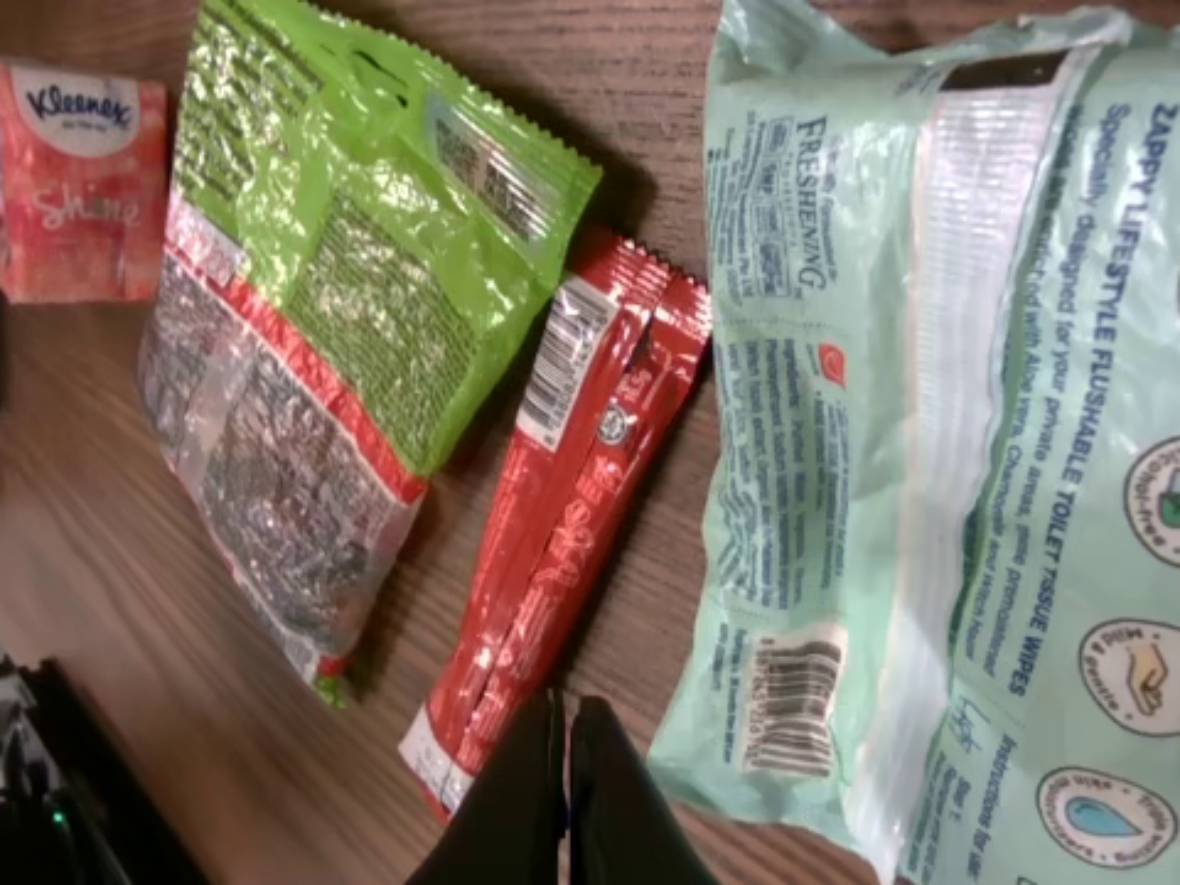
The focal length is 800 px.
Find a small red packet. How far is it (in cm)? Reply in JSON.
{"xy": [77, 124], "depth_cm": 25.1}
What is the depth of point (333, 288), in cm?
19.5
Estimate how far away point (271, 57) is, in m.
0.193
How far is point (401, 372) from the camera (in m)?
0.185
